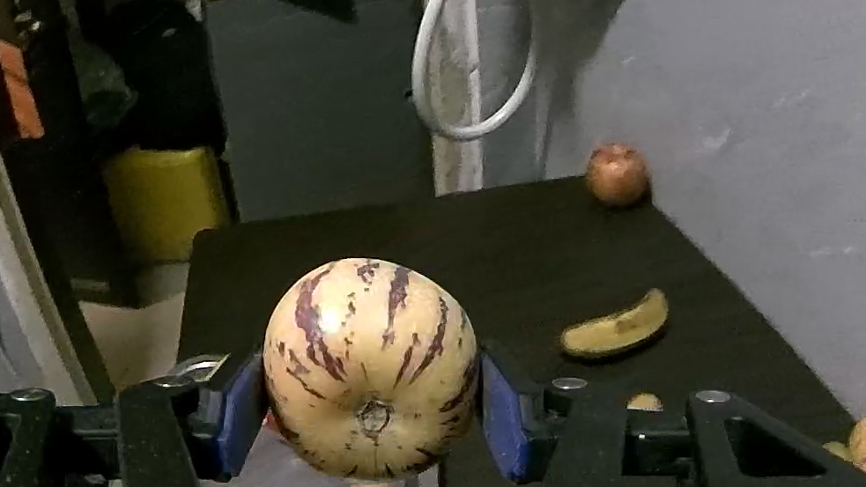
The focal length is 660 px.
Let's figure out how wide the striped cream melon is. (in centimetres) 4.7
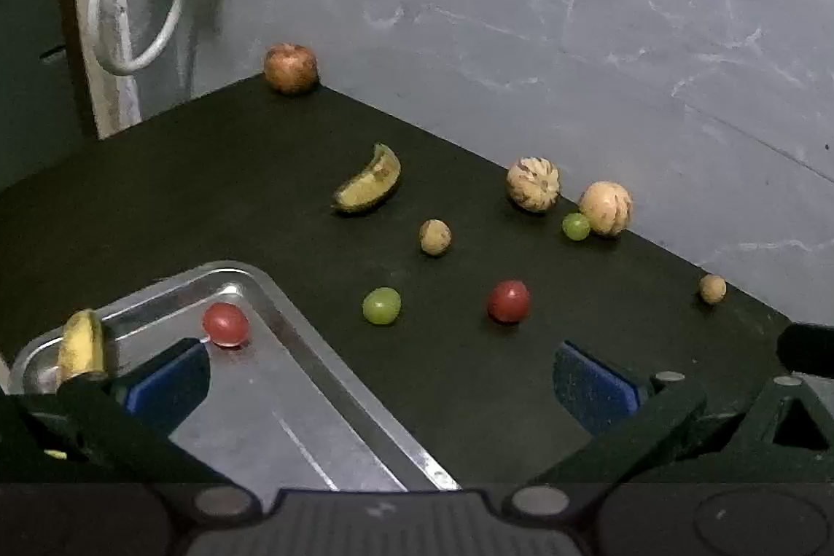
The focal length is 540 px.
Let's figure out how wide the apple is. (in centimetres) 6.7
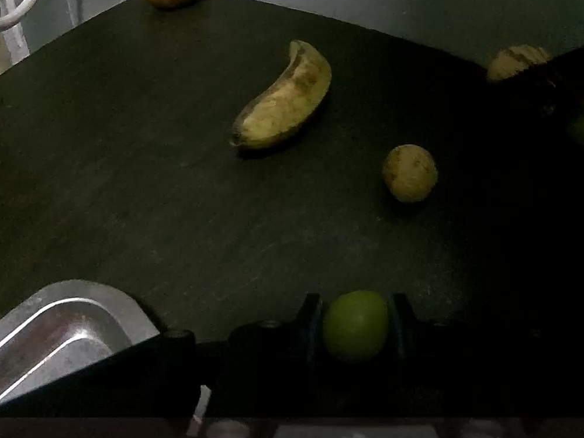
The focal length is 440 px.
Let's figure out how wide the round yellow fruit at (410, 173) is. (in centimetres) 2.7
